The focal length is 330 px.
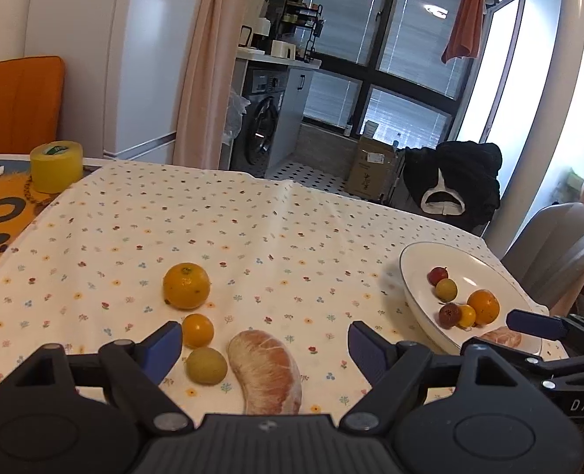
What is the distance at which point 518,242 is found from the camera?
1.121 m

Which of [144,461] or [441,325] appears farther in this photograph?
[441,325]

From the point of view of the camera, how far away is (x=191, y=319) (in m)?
0.226

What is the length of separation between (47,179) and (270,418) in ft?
1.433

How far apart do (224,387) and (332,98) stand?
2.861 meters

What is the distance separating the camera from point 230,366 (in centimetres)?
22.4

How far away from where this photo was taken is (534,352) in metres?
0.269

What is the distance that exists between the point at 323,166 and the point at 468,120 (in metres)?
1.328

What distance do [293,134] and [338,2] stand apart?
131.7 cm

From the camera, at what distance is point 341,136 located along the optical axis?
106.17 inches

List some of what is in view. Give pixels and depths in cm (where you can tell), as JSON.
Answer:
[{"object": "white plate", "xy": [412, 272], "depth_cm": 36.2}, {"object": "grey chair", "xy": [559, 246]}, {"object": "yellow-green fruit", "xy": [207, 365], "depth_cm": 19.7}, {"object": "peeled pomelo segment", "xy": [266, 370], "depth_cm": 21.1}, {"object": "yellow tape roll", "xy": [56, 167], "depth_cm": 33.9}, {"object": "large orange", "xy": [185, 286], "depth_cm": 24.5}]

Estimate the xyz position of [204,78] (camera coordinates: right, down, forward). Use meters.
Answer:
(-0.309, -0.582, 1.061)

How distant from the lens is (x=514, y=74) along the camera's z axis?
137.7 centimetres

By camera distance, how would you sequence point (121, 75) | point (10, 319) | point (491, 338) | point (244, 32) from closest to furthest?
point (10, 319) → point (491, 338) → point (121, 75) → point (244, 32)

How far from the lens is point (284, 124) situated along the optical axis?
2336 millimetres

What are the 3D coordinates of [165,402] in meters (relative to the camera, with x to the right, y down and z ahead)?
(-0.028, 0.037, 0.062)

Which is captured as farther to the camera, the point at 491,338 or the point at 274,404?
the point at 491,338

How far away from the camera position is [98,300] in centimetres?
22.8
